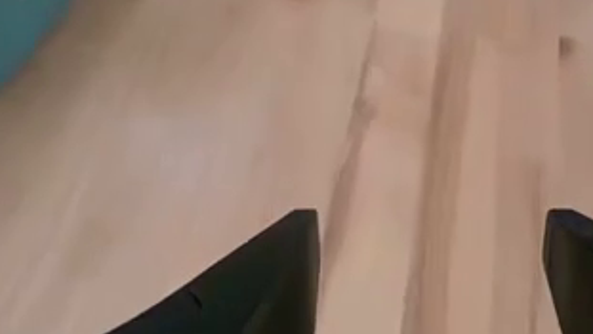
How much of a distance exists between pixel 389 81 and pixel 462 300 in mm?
144

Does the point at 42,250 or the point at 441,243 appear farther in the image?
the point at 441,243

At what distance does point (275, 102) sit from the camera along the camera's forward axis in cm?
35.9

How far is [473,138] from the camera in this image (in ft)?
1.231

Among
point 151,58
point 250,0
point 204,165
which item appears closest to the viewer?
point 204,165

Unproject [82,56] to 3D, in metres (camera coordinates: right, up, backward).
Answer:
(-0.115, 0.061, -0.350)

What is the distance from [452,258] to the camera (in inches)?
12.92

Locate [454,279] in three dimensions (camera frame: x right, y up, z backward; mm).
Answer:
(84, -59, -321)

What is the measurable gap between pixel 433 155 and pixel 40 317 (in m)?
0.217

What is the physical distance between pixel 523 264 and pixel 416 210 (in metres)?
0.067

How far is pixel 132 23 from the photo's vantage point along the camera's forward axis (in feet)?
1.211

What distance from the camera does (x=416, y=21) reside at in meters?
0.420

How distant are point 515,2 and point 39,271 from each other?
14.65 inches

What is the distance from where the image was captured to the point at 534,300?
0.325m

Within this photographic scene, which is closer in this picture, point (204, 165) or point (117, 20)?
point (204, 165)

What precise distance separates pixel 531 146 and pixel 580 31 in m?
0.140

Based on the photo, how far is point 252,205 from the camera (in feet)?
1.056

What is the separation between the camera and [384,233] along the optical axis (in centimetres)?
32.8

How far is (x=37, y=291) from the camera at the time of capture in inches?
11.08

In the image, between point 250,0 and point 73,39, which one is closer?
point 73,39

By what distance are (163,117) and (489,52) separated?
0.228 meters

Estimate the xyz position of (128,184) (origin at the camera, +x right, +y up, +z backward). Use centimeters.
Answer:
(-8.1, -0.8, -31.5)

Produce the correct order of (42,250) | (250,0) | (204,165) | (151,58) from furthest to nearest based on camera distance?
1. (250,0)
2. (151,58)
3. (204,165)
4. (42,250)
